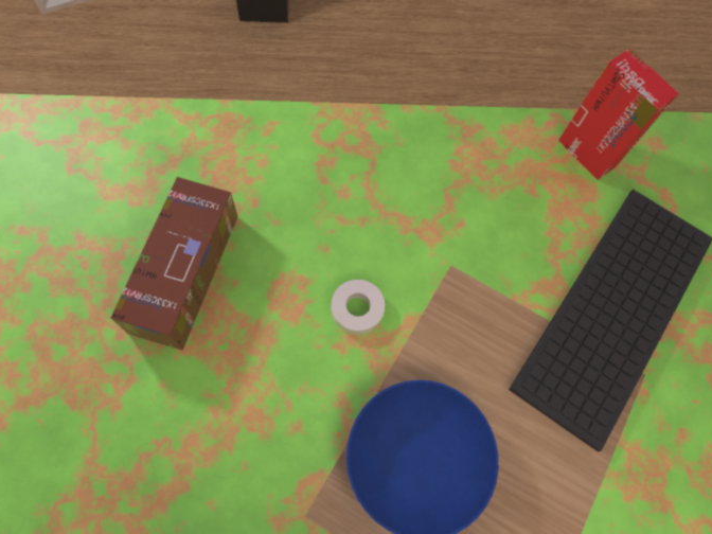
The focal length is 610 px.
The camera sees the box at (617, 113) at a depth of seven hundred eighty-eight millimetres.
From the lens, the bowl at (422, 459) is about seven hundred twenty-nine millimetres away.
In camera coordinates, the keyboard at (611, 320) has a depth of seven hundred ninety-seven millimetres.
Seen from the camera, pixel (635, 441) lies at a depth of seven hundred fifty-four millimetres.
